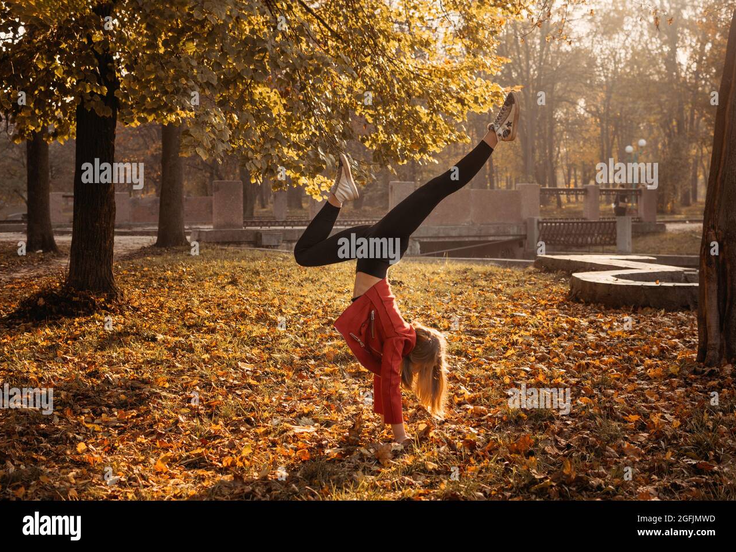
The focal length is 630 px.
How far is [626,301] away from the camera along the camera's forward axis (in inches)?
370

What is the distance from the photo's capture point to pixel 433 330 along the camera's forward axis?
14.9 feet

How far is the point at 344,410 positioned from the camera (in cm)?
544

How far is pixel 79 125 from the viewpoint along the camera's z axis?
8982mm

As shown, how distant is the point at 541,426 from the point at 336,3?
7.55 metres

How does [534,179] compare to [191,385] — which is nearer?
[191,385]

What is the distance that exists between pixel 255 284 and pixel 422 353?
7.39m

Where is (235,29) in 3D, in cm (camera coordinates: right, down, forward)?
(-147, -272, 699)

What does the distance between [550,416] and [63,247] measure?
18042 millimetres

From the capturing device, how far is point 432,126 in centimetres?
1004

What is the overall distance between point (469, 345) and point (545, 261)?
8115mm

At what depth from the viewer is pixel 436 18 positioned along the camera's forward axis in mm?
11116

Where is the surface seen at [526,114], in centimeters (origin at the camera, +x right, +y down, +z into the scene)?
(1117, -1139, 4452)

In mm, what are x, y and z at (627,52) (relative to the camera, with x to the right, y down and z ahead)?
(18668, -16033, 45475)

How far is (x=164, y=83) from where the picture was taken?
6.39 m

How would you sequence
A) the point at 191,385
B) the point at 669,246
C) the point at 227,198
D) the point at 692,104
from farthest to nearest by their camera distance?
the point at 692,104 → the point at 669,246 → the point at 227,198 → the point at 191,385

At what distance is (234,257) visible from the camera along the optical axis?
1572 centimetres

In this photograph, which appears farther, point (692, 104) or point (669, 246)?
point (692, 104)

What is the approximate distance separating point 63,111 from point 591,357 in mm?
7717

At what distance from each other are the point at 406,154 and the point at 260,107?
9.30 ft

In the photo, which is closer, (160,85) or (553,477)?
(553,477)
